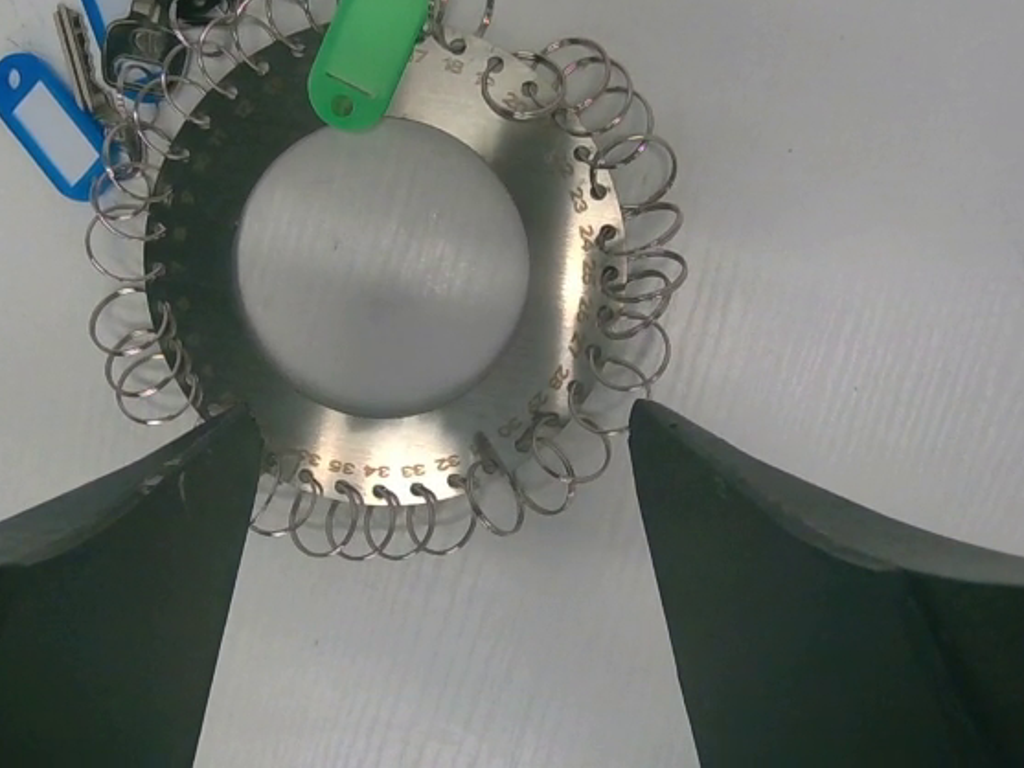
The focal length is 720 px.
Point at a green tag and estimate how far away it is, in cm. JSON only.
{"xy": [381, 15], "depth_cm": 18.6}
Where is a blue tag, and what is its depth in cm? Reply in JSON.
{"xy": [63, 138], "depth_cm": 21.0}
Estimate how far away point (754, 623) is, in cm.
9.1
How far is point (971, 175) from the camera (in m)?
0.191
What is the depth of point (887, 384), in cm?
19.9
